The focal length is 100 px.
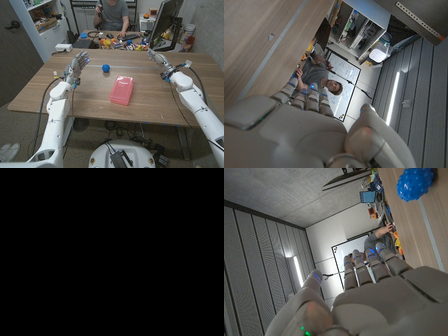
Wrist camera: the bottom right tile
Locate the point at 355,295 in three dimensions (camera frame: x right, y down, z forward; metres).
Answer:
(0.012, 0.025, 0.064)

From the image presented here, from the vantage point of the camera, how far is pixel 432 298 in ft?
0.158

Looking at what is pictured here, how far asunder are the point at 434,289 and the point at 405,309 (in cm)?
1.8

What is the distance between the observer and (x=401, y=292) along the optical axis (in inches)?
2.17

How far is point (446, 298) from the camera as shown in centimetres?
4.6

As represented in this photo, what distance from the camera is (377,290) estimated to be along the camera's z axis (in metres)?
0.061

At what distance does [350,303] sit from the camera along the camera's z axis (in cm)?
6.0

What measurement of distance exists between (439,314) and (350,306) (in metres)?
0.039

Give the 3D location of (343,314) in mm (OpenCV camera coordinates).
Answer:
(4, 32, 57)

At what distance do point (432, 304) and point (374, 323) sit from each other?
0.027 metres

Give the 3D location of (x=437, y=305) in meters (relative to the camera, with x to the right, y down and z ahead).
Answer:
(0.045, 0.022, 0.044)

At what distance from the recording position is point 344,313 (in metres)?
0.057

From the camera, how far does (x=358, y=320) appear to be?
2.03 inches

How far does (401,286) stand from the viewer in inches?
2.30

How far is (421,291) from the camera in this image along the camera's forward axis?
0.054 meters
